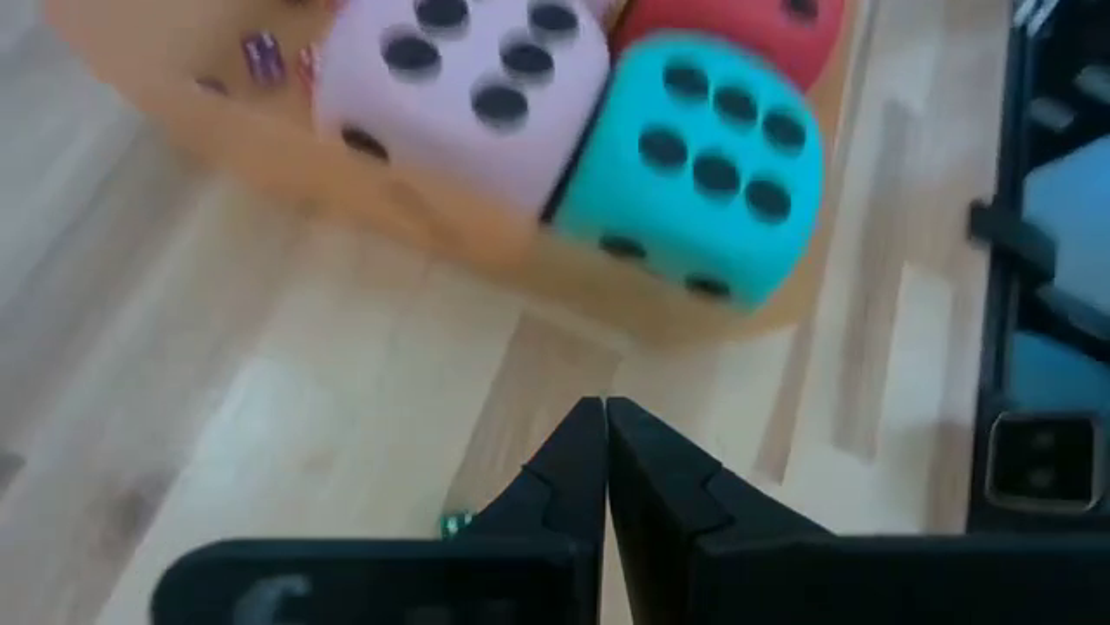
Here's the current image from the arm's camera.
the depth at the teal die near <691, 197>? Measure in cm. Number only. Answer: 17.5
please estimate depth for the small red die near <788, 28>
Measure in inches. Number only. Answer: 8.1
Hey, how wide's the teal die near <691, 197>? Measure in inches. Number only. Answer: 3.1
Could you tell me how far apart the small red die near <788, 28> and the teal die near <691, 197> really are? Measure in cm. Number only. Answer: 8.6
